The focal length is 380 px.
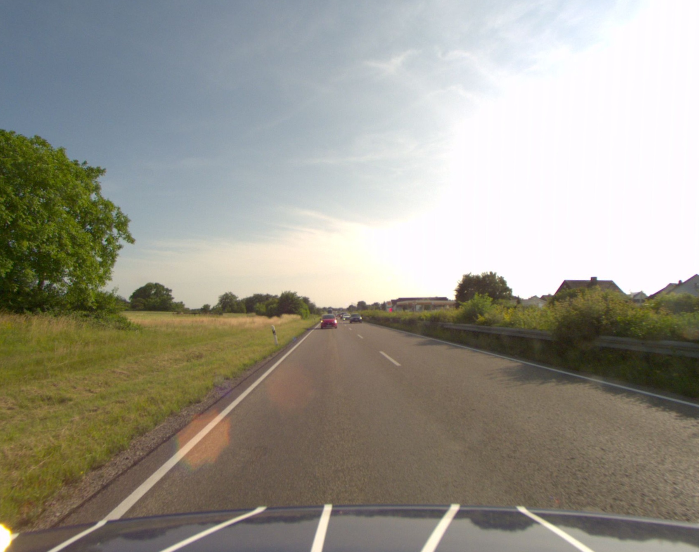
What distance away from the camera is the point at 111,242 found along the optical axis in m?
22.8

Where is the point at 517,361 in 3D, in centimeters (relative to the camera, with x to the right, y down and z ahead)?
(519, 271, 1177)

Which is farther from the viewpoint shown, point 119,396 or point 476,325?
point 476,325

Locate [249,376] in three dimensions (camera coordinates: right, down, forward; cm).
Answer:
(-290, 291, 1039)

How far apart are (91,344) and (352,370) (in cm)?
1070

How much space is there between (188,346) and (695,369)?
18.5 metres

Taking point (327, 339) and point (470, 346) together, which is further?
point (327, 339)

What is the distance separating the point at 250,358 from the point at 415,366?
6025 millimetres

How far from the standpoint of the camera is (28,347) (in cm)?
1157

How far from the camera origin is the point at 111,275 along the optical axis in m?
21.0

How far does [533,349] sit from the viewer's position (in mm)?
12978

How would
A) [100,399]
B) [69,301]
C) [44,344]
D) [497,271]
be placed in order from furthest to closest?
[497,271] > [69,301] > [44,344] > [100,399]

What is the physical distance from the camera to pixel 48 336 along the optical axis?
40.7 ft

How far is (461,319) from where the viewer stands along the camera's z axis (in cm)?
1983

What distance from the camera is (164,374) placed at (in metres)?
11.2

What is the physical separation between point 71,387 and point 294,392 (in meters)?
5.49

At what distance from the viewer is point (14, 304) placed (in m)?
17.5

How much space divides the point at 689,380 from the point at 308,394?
7018 millimetres

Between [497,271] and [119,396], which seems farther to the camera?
[497,271]

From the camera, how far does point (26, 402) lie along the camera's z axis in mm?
6966

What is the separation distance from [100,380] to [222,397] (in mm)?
4144

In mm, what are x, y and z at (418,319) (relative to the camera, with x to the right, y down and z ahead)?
(5165, 3399, 28623)

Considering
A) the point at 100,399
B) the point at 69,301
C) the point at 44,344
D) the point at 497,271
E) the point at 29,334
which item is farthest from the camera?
the point at 497,271
